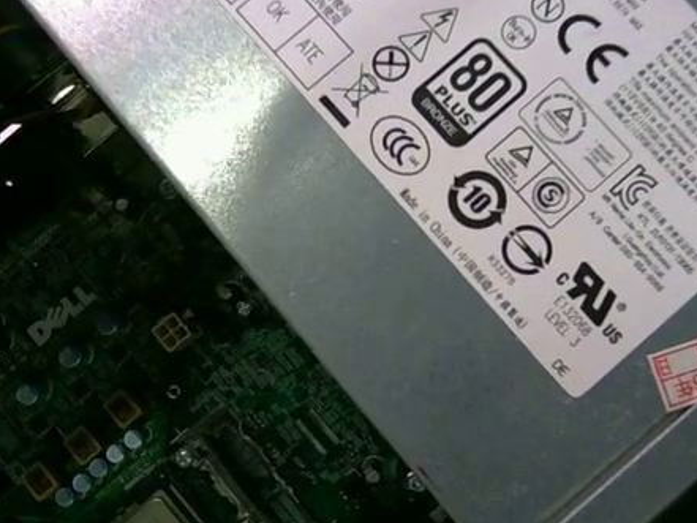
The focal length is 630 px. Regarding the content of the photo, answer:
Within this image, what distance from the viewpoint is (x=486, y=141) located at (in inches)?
2.95

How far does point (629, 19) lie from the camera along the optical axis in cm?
7.6

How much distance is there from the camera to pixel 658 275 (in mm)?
73

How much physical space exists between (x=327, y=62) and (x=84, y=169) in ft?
0.471

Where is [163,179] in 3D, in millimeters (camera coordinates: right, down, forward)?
(-65, -29, 222)

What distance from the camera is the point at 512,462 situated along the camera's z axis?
7.1 centimetres

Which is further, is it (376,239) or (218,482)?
(218,482)

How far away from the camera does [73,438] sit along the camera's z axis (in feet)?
0.672

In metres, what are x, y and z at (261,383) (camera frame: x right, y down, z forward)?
(-0.030, 0.042, 0.214)

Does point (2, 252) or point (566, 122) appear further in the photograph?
point (2, 252)

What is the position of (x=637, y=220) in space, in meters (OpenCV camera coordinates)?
(0.034, -0.005, 0.074)

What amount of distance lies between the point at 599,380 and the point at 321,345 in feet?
0.107

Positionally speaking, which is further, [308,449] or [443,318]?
[308,449]

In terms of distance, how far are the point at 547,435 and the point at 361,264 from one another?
2.9 cm

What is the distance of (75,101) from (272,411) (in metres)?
0.118

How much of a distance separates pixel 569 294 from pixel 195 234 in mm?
168

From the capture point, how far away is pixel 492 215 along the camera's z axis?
0.074 meters

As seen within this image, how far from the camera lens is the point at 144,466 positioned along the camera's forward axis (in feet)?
0.690

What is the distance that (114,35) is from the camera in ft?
0.255

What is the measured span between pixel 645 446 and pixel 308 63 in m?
0.060

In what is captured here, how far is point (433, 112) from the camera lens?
0.076 m
